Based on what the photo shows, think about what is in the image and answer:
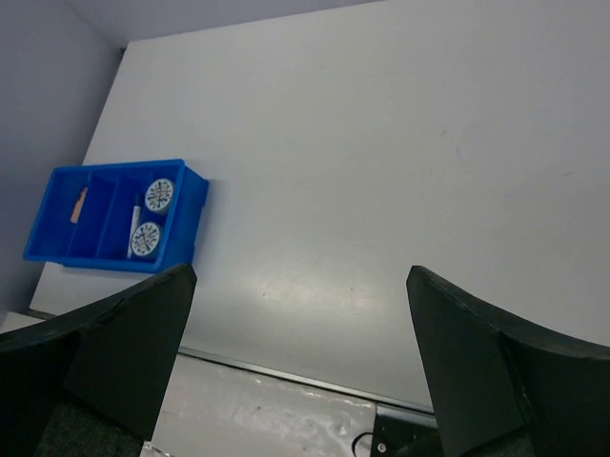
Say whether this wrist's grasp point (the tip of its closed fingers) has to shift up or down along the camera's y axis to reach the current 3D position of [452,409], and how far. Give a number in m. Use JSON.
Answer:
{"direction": "down", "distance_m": 0.032}

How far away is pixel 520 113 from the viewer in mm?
554

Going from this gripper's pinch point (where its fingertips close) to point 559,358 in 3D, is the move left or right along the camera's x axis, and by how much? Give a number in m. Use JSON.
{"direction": "right", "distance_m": 0.046}

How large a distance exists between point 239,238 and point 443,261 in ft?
1.118

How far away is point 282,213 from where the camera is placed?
0.643 m

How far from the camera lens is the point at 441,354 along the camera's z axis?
0.111 m

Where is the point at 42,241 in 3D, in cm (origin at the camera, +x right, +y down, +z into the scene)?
(-54.6, 3.1, 74.4)

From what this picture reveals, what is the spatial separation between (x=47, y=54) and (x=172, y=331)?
100.2 cm

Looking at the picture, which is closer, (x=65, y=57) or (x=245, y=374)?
(x=245, y=374)

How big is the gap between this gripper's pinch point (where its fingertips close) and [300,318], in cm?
44.3

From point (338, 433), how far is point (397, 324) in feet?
0.548

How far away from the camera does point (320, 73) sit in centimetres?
71.2

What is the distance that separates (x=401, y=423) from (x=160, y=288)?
0.459 metres

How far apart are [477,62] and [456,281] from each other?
36.3cm

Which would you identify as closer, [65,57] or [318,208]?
[318,208]

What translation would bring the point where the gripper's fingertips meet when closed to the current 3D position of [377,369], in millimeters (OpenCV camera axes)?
(95, 180, 364)

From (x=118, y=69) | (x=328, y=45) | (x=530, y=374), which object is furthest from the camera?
(x=118, y=69)

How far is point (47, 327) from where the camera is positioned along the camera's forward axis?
0.281 feet

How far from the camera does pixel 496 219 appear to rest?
0.519 metres

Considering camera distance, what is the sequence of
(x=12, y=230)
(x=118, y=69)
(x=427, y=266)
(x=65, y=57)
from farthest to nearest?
(x=118, y=69) → (x=65, y=57) → (x=12, y=230) → (x=427, y=266)

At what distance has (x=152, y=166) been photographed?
2.215ft

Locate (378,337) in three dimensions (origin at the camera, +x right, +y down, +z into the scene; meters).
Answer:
(0.092, 0.157, 0.526)

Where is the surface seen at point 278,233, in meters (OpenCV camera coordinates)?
(-0.059, 0.013, 0.633)

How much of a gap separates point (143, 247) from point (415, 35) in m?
0.604

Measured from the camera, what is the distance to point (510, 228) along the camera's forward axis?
0.510m

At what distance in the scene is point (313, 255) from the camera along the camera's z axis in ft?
1.966

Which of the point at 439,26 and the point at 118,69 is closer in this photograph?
the point at 439,26
